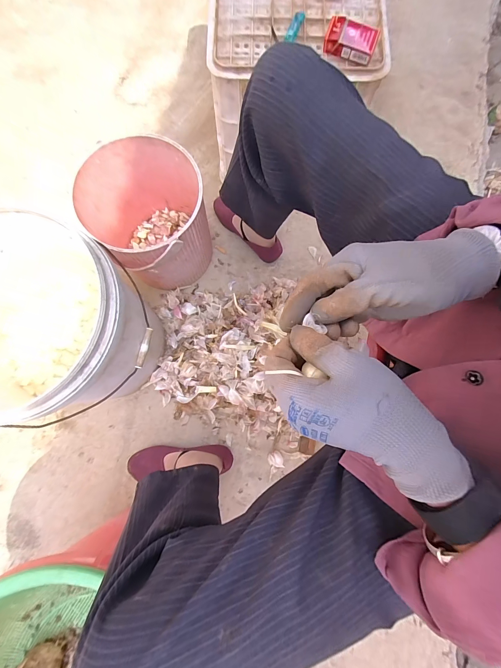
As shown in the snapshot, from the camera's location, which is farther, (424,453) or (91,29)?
(91,29)

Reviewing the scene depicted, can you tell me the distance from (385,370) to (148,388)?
0.64 meters

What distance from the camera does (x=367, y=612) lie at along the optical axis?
24.3 centimetres

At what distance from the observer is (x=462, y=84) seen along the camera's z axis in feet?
2.90

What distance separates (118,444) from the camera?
27.34 inches

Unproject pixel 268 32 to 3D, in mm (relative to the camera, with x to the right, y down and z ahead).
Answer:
(34, -566, 537)

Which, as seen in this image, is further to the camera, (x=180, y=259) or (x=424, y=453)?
(x=180, y=259)

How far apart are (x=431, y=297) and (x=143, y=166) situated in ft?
2.13

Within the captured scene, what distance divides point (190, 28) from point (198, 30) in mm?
35

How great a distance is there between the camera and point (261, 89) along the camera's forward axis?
0.987ft

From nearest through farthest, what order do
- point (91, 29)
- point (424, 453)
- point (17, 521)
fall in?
point (424, 453) → point (17, 521) → point (91, 29)

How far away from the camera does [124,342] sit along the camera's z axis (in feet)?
1.60

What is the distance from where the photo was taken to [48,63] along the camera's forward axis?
0.86 meters

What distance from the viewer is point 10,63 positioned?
0.88 metres

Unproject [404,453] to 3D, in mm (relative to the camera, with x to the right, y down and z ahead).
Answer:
(97, 75, 179)

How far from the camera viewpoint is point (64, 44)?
887 millimetres

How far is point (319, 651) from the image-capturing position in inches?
9.00

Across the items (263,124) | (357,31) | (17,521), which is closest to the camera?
(263,124)

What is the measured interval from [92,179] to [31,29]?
81.3 cm

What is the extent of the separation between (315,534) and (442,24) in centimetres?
146.5

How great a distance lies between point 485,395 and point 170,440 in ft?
2.11

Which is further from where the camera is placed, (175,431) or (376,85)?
(175,431)

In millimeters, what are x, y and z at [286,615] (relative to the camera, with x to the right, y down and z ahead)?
(28, 220, 223)
